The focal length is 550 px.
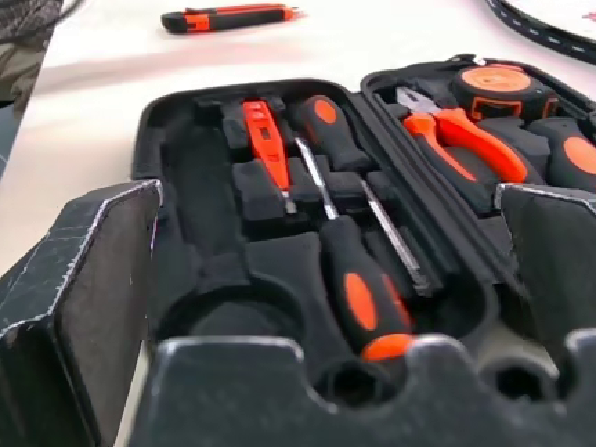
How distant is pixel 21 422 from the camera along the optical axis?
0.203ft

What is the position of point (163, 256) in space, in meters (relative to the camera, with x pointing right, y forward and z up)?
(-0.061, 0.251, -0.015)

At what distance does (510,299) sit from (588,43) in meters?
0.364

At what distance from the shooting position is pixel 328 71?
48.5cm

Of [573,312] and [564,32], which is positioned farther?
[564,32]

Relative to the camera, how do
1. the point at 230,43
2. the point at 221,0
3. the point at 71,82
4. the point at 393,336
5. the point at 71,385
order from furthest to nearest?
the point at 221,0 → the point at 230,43 → the point at 71,82 → the point at 393,336 → the point at 71,385

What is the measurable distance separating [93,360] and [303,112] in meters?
0.303

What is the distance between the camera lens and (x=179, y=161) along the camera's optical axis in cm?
34.2

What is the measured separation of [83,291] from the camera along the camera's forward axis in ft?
0.219

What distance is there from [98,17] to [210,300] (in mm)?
498

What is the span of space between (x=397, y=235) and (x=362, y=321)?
6.6 cm

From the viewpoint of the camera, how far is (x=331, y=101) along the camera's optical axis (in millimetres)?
365

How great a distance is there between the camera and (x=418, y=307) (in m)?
0.246

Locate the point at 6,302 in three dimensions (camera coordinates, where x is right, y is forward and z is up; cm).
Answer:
(-3.3, 6.2, -0.9)

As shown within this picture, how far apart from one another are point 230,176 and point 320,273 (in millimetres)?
111

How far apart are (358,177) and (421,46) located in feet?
1.006

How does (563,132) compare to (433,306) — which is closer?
(433,306)

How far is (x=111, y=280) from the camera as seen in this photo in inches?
2.98

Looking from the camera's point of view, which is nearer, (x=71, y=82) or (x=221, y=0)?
(x=71, y=82)

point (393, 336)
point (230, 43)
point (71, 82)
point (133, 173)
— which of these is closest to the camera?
point (393, 336)

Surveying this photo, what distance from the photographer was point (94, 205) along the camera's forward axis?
0.257 feet

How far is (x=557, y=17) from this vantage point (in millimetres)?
562

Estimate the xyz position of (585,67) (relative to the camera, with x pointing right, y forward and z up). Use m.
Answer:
(0.264, 0.489, 0.143)
